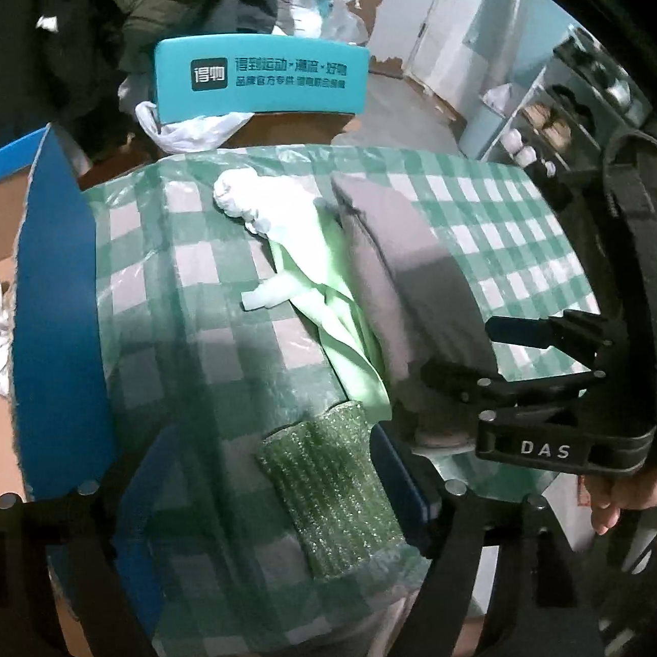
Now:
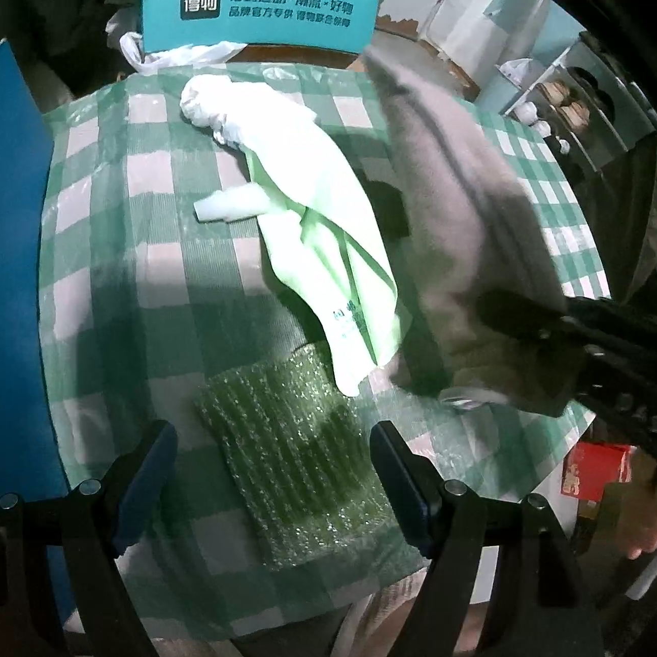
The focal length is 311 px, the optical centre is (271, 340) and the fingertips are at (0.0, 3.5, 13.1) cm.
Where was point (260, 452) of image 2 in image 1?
[309, 490]
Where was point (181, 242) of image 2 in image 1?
[231, 327]
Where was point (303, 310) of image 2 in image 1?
[333, 375]
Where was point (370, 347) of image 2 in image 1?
[388, 399]
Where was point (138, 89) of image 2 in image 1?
[172, 176]
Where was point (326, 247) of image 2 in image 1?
[344, 318]
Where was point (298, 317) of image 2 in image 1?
[329, 382]
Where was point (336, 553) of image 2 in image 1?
[370, 565]
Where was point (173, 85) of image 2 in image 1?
[202, 172]
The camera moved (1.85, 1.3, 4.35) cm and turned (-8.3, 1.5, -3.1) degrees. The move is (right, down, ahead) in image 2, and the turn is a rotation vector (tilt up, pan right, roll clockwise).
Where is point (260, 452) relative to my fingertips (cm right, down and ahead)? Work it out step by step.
Same point in image 1: (309, 490)
Lens distortion: too large to triangulate
Estimated depth ~ 13.6 cm
Right of the camera ~ -0.5 cm
Down from the camera ~ 5.1 cm
Offset = (right, down, depth) - fingertips = (-0.5, 5.1, 13.6) - (0.0, 3.5, 13.1) = (-0.5, 1.6, 0.5) cm
Between the fingers? maybe
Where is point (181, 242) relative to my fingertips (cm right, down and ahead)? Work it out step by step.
Same point in image 1: (231, 327)
Lens distortion: too large to triangulate
Estimated depth ~ 15.8 cm
Right of the camera ~ -4.9 cm
Down from the camera ~ -5.4 cm
Offset = (right, down, depth) - fingertips = (-4.9, -5.4, 15.8) - (0.0, 3.5, 13.1) = (-4.9, -8.9, 2.7) cm
Between the fingers? no
